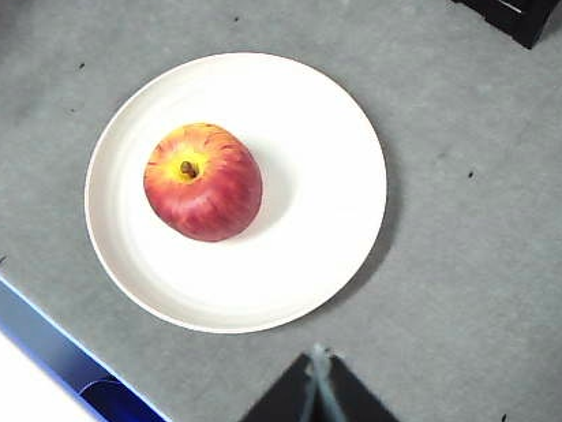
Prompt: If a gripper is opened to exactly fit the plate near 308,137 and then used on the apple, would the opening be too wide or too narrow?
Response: too wide

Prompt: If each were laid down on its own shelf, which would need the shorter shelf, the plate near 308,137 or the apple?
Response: the apple

